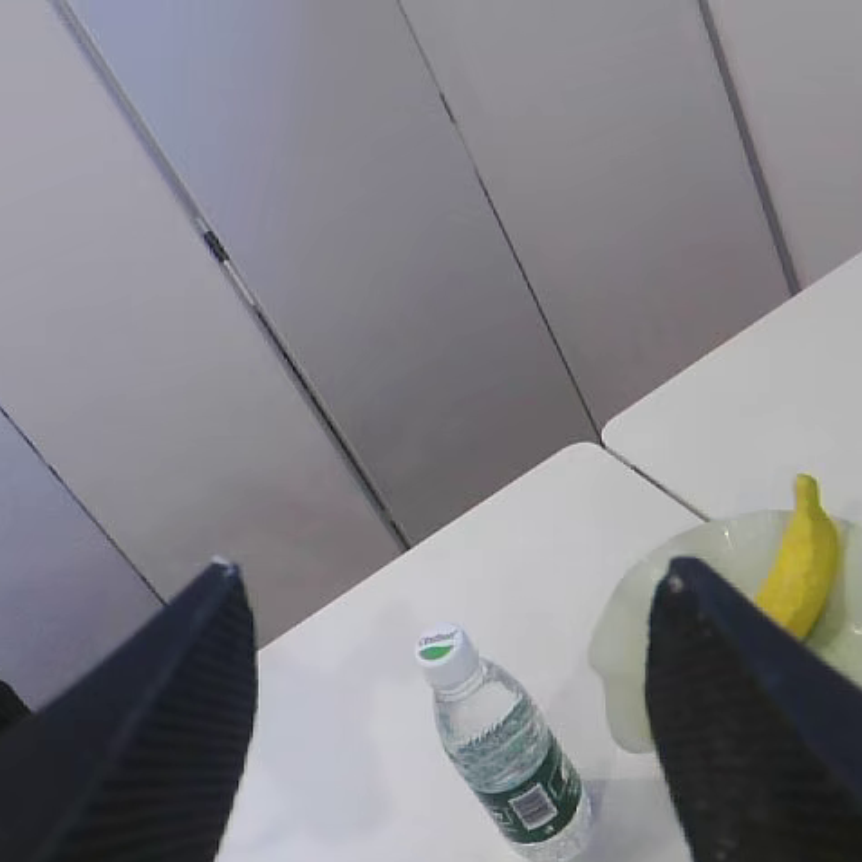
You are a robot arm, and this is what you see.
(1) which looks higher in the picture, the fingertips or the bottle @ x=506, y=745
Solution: The fingertips.
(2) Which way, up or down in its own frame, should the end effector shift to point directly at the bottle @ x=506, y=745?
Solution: Down.
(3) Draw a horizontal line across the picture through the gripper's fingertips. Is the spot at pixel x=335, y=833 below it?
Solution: Yes.
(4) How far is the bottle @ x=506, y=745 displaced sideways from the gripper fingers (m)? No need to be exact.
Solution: Right by 0.04 m.
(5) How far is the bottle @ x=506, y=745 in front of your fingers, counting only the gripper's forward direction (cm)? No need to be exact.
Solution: Around 29 cm.
